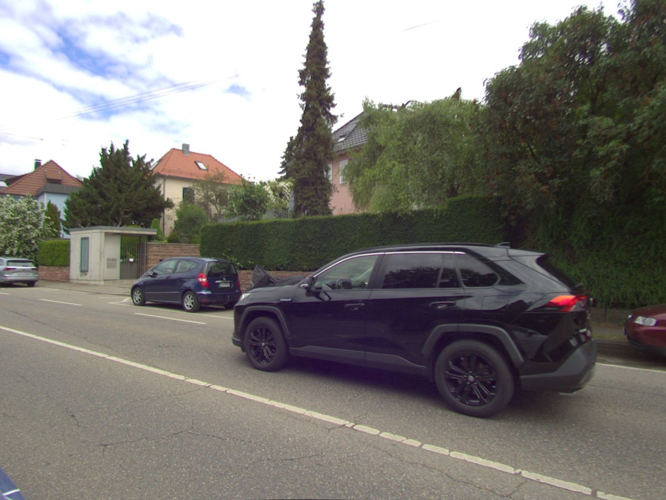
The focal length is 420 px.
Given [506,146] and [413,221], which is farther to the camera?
[413,221]

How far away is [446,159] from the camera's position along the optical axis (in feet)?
38.9

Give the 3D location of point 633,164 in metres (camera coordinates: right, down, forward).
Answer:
(6.30, -1.75, 9.15)

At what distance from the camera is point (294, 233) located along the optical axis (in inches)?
558

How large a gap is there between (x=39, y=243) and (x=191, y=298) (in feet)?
63.4

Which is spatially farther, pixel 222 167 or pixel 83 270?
pixel 222 167

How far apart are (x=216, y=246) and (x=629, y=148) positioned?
1321 cm

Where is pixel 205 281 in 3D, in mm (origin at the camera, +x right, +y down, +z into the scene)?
(-3637, 870, 11682)

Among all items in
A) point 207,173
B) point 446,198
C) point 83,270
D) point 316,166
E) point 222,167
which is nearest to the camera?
point 446,198

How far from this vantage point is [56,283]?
2341cm

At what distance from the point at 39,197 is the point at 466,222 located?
46339 mm

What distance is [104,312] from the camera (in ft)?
37.3

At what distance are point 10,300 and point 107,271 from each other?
723 cm

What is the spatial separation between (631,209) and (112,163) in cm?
3120

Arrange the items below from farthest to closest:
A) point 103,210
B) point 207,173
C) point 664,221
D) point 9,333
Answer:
1. point 207,173
2. point 103,210
3. point 664,221
4. point 9,333

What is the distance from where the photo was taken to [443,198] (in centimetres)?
1191

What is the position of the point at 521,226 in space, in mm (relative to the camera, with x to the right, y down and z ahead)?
(4861, -592, 11074)

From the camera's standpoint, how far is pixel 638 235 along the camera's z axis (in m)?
9.49

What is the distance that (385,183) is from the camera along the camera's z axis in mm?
14475

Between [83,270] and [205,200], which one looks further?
[205,200]

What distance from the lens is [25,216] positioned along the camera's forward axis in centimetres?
2698

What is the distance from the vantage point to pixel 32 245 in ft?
88.4

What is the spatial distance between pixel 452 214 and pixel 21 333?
33.6 ft
